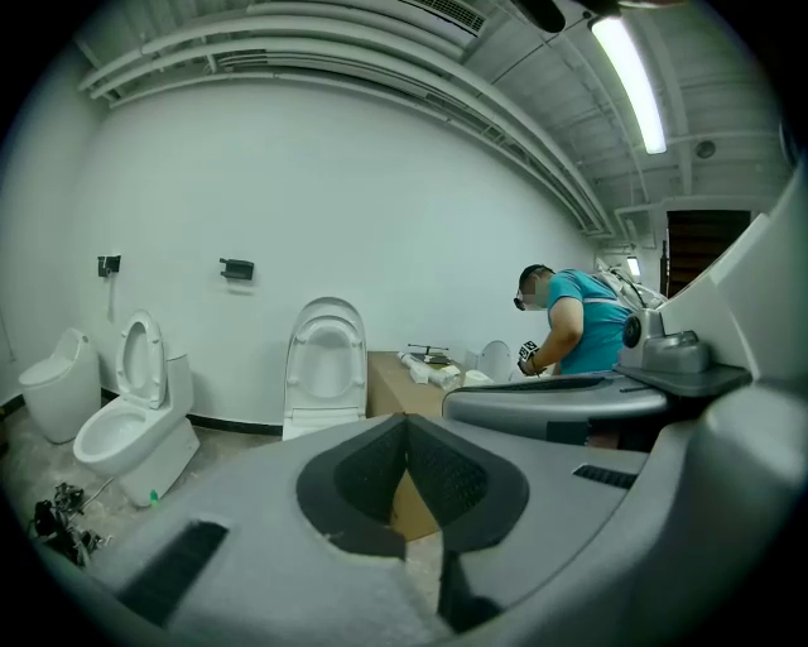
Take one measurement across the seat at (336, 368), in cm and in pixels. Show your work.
Actual span ≈ 37.0 cm
Endpoints: (285, 368), (366, 368)
Span in the image = 366 - 285 = 81 px
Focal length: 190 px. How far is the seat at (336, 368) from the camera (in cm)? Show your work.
Depth = focal length * actual span / span in the image = 190 * 37.0 / 81 = 86.8 cm
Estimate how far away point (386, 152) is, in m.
1.07
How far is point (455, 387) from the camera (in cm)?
84.3
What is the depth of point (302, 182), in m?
0.92
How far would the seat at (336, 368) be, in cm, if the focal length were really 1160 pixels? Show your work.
Depth = focal length * actual span / span in the image = 1160 * 37.0 / 81 = 529.9 cm
